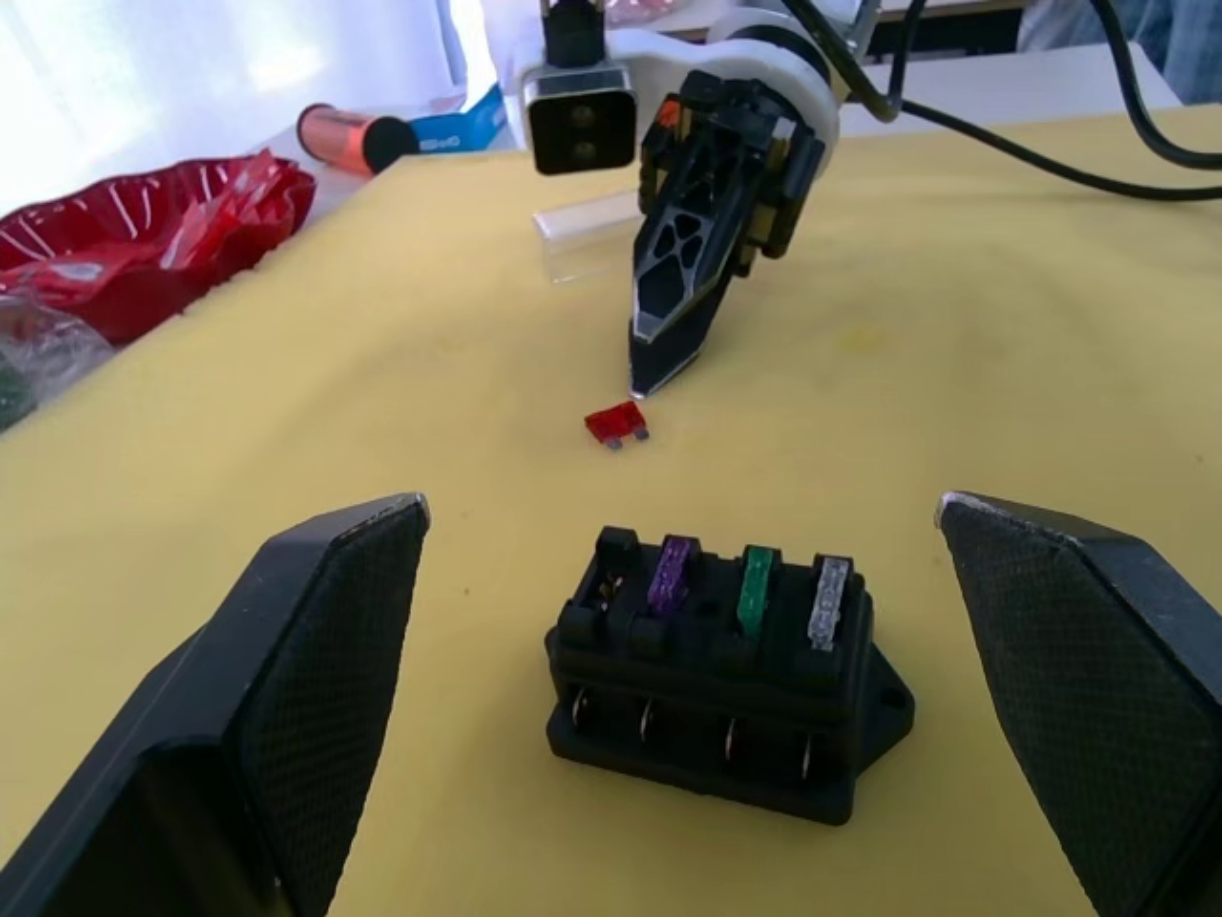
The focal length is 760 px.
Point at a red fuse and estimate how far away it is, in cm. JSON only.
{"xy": [621, 421], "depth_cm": 26.0}
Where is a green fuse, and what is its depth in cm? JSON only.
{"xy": [753, 600], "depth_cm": 15.1}
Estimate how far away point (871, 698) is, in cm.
16.0
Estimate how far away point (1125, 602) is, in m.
0.068
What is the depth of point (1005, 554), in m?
0.087
